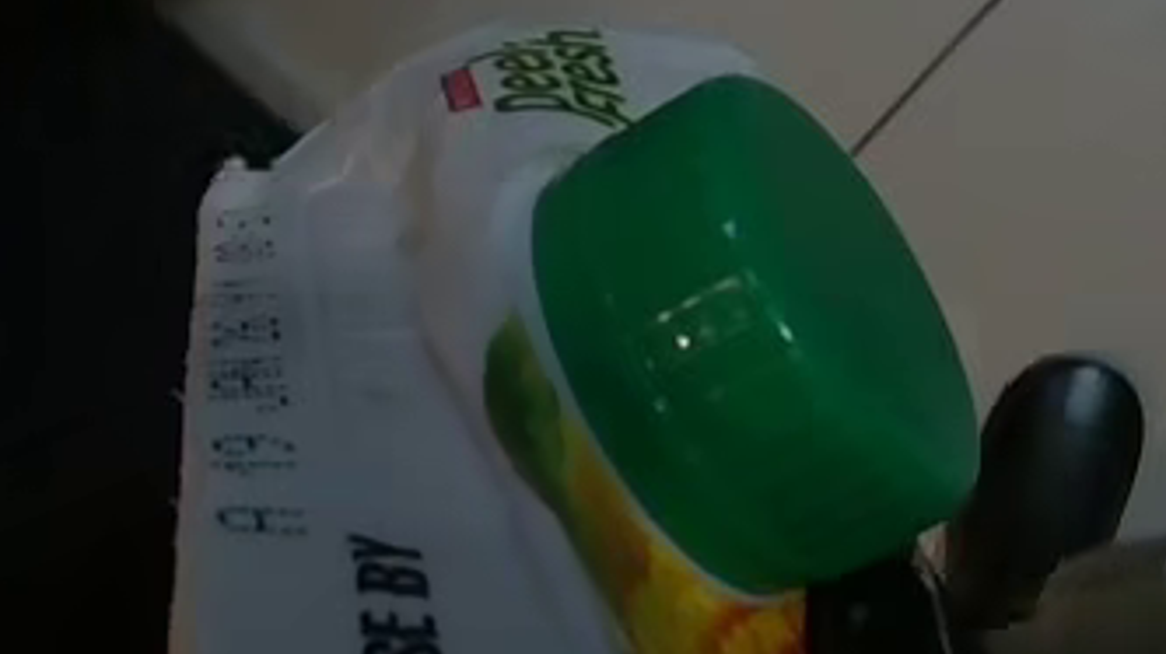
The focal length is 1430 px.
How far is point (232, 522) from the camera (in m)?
0.06
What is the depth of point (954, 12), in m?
0.65
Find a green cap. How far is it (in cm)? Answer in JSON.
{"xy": [744, 323], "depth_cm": 6.9}
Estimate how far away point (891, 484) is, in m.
0.07
